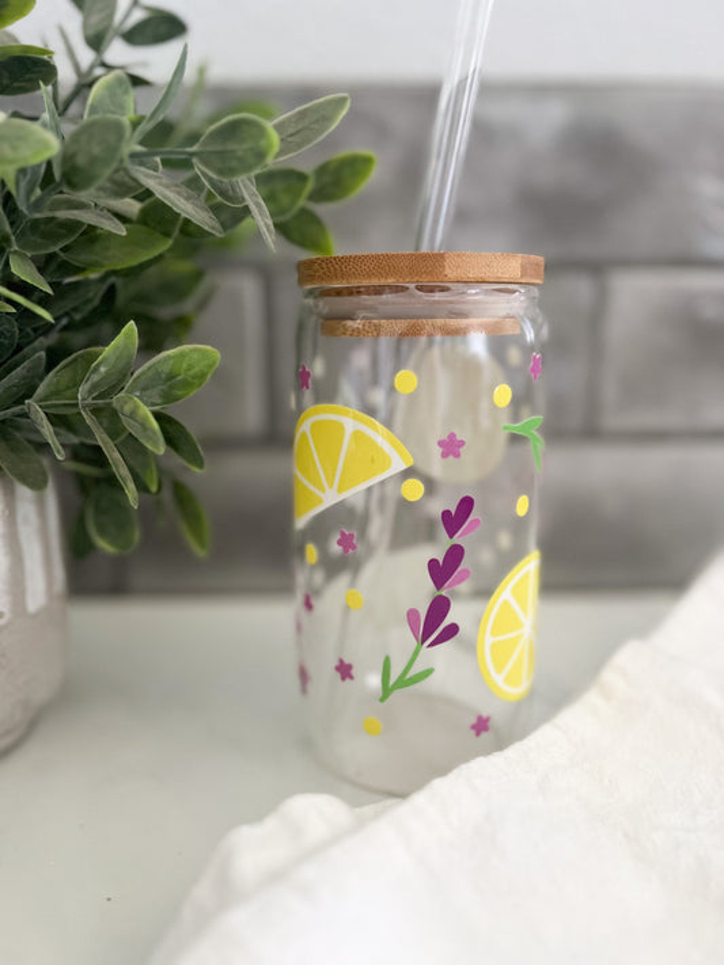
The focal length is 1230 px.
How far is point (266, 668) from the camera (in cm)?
45.3
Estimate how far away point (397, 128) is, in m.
0.481
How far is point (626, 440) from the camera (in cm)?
51.8
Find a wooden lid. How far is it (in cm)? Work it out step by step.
Location: (420, 268)
Edge pixels: (298, 270), (542, 265)
Size in pixels = sqrt((542 - 298)**2 + (270 - 265)**2) = 244 px
Real size ~ 6.6 cm
Distance = focal length * real size / size in pixels = 1230 * 6.6 / 244 = 33.3 cm
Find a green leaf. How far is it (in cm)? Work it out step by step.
Location: (116, 249)
Edge pixels: (64, 255), (170, 240)
Size in pixels = sqrt((170 - 64)**2 + (255 - 240)**2) = 107 px
Real size ~ 2.9 cm
Distance = focal length * real size / size in pixels = 1230 * 2.9 / 107 = 33.3 cm
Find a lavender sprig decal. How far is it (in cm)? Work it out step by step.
Location: (439, 601)
Edge pixels: (382, 702), (472, 498)
Size in pixels = sqrt((472 - 382)**2 + (702 - 498)**2) = 223 px
Real size ~ 6.4 cm
Distance = focal length * real size / size in pixels = 1230 * 6.4 / 223 = 35.3 cm
